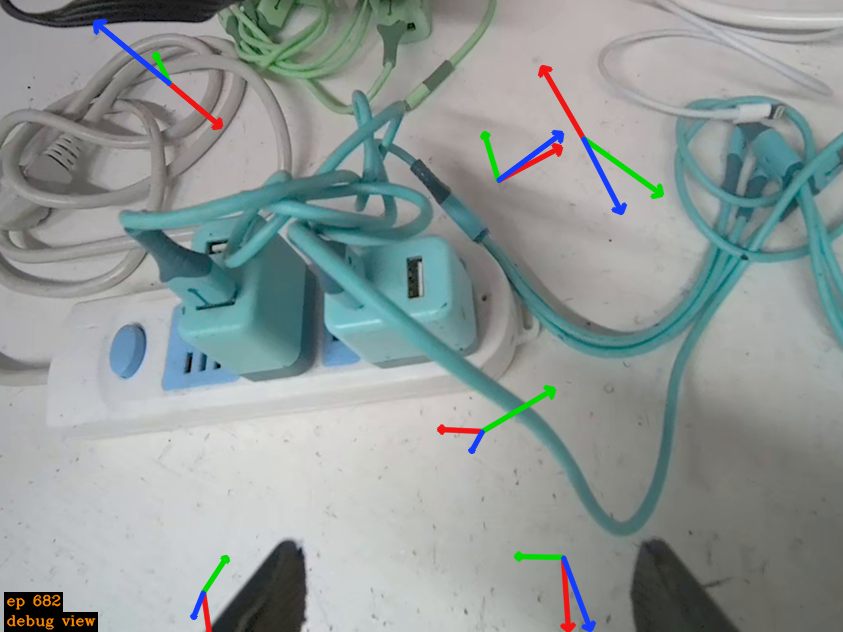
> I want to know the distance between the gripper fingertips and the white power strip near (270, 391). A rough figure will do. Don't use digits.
Thirteen centimetres
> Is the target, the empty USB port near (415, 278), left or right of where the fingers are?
Left
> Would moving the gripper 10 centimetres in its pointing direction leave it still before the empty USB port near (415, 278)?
Nope
